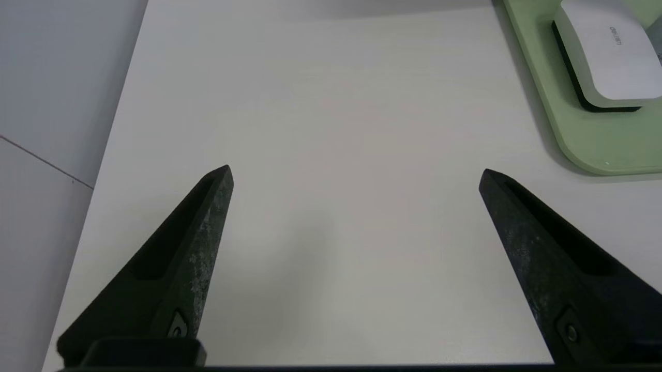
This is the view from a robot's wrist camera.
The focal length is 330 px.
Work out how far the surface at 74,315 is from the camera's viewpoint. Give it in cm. Approximately 26 cm.
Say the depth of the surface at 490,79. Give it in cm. Maybe 33 cm.
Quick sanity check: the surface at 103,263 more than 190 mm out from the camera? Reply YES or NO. YES
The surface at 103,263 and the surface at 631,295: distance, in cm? I get 33 cm.
